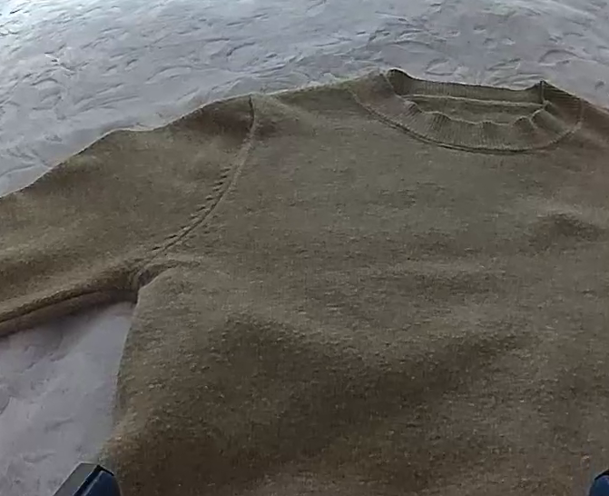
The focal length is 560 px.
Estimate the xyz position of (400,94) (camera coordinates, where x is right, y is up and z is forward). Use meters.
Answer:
(0.070, 0.115, 0.402)

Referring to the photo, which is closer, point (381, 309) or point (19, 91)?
point (381, 309)

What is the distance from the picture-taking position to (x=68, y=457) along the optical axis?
0.726ft

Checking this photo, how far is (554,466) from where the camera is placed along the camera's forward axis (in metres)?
0.191

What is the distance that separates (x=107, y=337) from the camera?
0.271 meters

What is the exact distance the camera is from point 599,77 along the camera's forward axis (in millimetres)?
420

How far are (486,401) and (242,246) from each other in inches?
5.89

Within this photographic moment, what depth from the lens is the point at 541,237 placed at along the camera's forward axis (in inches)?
11.59

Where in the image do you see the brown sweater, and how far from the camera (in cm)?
[437, 342], 23.9 cm

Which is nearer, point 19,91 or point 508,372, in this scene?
point 508,372

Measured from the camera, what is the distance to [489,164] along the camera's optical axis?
1.125 ft

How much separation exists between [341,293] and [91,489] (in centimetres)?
18.2

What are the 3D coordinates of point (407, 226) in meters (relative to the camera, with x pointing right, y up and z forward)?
(0.056, 0.012, 0.303)

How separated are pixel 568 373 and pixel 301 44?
357 millimetres

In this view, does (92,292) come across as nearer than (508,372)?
No

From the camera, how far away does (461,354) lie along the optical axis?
235 mm

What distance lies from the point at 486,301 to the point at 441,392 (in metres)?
0.059

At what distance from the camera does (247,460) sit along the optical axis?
0.213 meters
